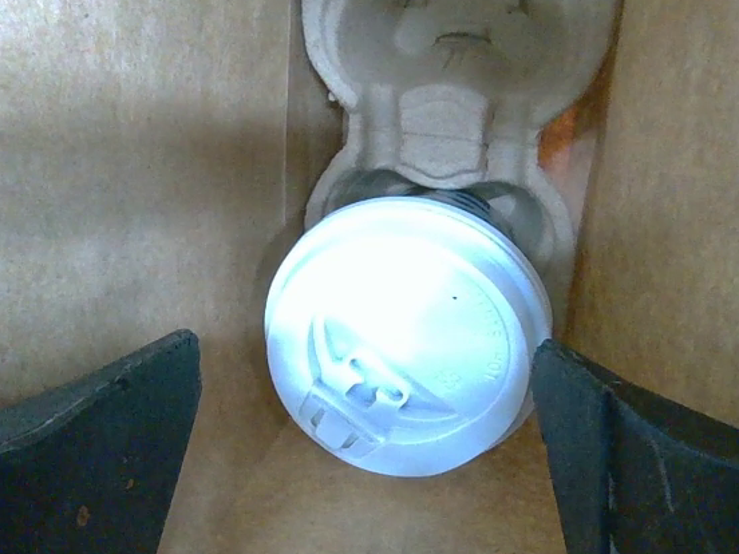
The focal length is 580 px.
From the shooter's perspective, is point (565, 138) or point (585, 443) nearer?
point (585, 443)

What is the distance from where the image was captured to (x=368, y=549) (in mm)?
178

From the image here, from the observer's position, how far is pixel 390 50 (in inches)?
8.23

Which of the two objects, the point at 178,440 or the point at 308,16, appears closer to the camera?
the point at 178,440

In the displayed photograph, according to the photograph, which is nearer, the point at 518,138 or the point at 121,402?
the point at 121,402

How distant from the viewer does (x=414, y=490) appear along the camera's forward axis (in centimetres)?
19.7

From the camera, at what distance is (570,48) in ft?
0.644

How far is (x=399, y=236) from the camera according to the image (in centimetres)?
16.4

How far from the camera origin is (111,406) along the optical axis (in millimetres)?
103

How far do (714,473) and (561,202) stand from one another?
6.20 inches

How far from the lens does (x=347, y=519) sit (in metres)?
0.188

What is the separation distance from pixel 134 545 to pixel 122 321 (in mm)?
58

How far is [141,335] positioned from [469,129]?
129 millimetres

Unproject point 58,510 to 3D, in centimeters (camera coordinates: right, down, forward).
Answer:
(-4.7, 3.5, 8.7)

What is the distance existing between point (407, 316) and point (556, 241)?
0.076m

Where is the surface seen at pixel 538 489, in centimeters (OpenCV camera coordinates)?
(5.8, 7.3, 19.5)

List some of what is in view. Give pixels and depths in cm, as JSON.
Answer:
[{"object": "pulp carrier", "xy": [455, 106], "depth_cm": 20.5}]

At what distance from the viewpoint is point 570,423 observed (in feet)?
0.374
